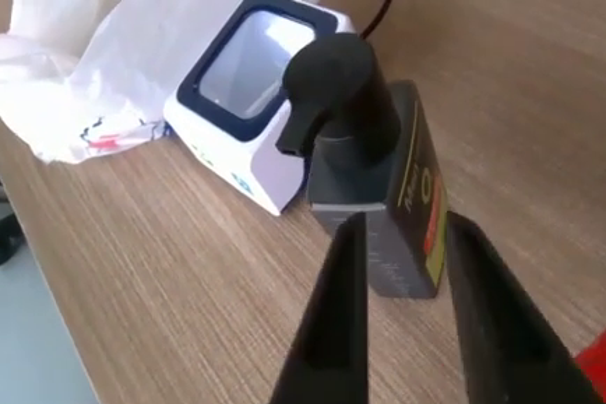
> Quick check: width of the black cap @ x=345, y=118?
approx. 1.3 inches
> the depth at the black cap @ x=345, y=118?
approx. 5.5 inches
